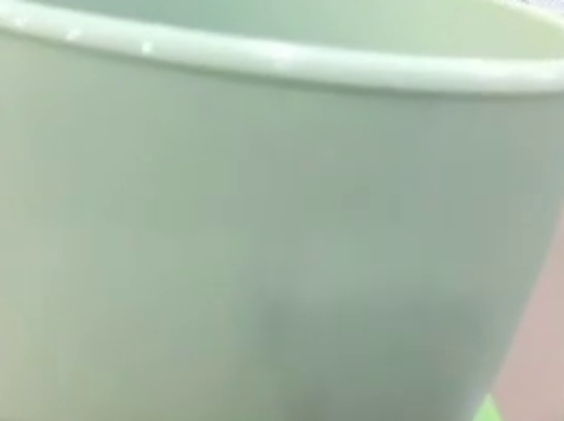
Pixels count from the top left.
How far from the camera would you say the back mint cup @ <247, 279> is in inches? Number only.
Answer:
2.5
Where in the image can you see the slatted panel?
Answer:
No slatted panel visible.
